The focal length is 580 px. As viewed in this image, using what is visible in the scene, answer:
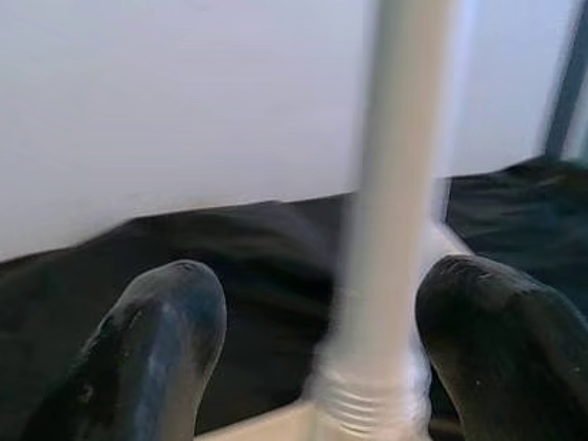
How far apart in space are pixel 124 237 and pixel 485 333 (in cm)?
40.2

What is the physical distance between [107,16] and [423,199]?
33.2 cm

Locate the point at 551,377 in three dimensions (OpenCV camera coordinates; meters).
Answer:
(0.029, 0.018, 0.064)

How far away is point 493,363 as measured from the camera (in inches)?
2.97

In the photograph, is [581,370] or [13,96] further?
[13,96]

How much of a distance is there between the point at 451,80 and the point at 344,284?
9.1cm

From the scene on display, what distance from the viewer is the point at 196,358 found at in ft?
0.269

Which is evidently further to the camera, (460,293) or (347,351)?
(347,351)

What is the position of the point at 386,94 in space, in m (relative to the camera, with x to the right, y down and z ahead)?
(0.032, -0.043, 0.205)

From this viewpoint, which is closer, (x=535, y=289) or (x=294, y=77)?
(x=535, y=289)

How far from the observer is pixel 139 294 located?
0.079 meters

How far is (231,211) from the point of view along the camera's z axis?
1.587ft

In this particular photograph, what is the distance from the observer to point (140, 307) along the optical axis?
7.4 cm

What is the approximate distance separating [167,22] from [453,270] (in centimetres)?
42.4

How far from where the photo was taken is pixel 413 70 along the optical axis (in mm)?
199

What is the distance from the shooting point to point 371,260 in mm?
224

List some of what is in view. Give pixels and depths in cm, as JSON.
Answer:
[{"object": "upright leg", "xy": [393, 206], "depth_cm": 21.5}]

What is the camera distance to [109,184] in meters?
0.475
